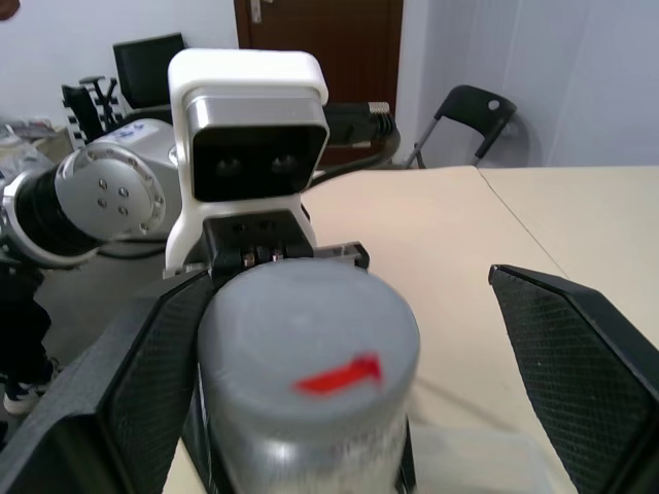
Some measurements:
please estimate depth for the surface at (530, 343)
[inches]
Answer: 3.3 inches.
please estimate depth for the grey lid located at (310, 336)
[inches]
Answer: 3.3 inches.
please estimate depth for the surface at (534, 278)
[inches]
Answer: 3.3 inches.
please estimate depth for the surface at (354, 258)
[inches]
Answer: 6.5 inches.
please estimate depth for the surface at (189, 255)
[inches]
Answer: 6.3 inches.
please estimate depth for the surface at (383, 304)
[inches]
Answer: 3.6 inches.
